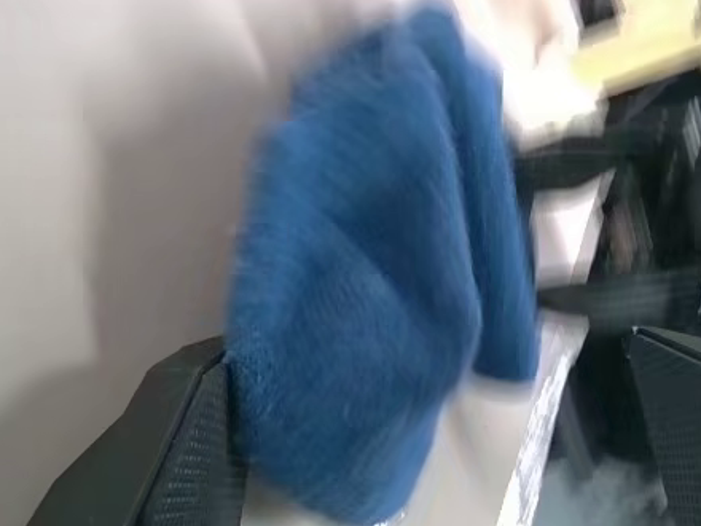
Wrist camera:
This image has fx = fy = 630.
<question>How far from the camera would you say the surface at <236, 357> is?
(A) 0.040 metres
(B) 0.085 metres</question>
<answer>(B) 0.085 metres</answer>
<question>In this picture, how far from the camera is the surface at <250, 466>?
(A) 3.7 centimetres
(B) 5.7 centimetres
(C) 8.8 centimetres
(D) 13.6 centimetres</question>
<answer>(C) 8.8 centimetres</answer>
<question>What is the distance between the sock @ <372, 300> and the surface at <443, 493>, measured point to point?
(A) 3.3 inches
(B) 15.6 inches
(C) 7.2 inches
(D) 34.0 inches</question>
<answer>(A) 3.3 inches</answer>
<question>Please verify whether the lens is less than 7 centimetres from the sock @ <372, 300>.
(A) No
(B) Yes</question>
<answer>(A) No</answer>
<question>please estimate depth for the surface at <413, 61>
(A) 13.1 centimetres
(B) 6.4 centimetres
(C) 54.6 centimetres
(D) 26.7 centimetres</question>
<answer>(A) 13.1 centimetres</answer>
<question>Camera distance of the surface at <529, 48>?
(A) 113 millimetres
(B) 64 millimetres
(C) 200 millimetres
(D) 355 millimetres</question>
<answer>(D) 355 millimetres</answer>
